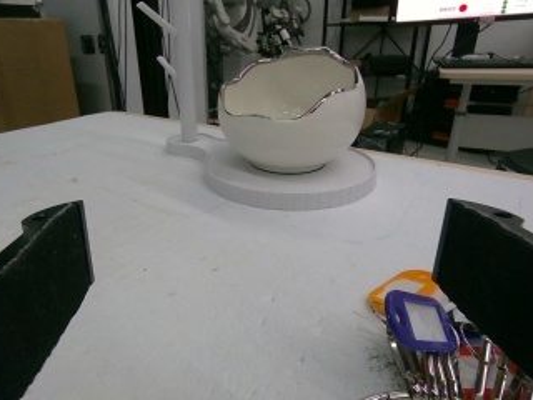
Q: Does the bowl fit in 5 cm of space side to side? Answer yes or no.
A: No.
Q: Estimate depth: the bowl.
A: ~37.9 cm.
